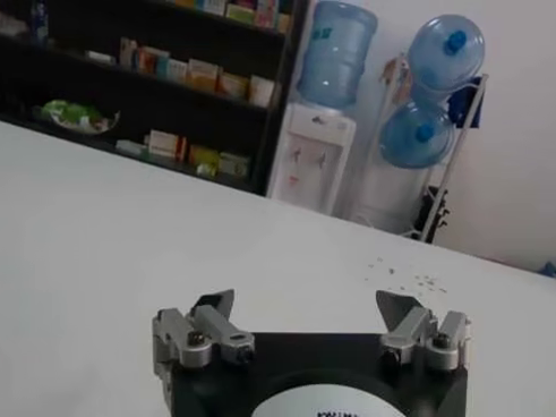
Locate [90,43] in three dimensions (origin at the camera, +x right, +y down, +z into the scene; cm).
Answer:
(-96.9, -84.9, 193.0)

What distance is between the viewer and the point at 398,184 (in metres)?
1.934

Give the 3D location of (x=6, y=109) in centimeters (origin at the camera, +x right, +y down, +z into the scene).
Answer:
(-136.4, -49.7, 188.8)

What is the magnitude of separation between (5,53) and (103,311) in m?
2.289

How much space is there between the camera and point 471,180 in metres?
1.875

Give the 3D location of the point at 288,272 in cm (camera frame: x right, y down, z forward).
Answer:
(1.3, 7.7, 44.6)

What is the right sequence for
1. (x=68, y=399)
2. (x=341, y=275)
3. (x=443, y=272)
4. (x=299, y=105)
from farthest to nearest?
(x=299, y=105) > (x=443, y=272) > (x=341, y=275) > (x=68, y=399)

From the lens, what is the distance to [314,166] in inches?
62.91

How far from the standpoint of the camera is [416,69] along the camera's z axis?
1.427 m

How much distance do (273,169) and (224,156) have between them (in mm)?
390

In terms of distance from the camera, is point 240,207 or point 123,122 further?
point 123,122

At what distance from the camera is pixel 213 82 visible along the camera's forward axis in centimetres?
178.9

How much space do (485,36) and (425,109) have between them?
51.4 cm

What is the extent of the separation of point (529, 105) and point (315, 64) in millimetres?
1068

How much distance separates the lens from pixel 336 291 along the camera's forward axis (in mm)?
433

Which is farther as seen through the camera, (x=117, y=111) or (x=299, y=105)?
(x=117, y=111)

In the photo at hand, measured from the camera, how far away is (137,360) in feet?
0.908

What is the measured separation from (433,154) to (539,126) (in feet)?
2.460

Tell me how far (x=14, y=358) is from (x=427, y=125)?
139.9 centimetres

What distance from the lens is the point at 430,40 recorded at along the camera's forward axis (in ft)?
4.445

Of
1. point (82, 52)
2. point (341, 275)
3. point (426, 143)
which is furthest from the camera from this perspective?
point (82, 52)

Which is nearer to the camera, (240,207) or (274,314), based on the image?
(274,314)

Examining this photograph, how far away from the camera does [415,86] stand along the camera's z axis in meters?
1.505
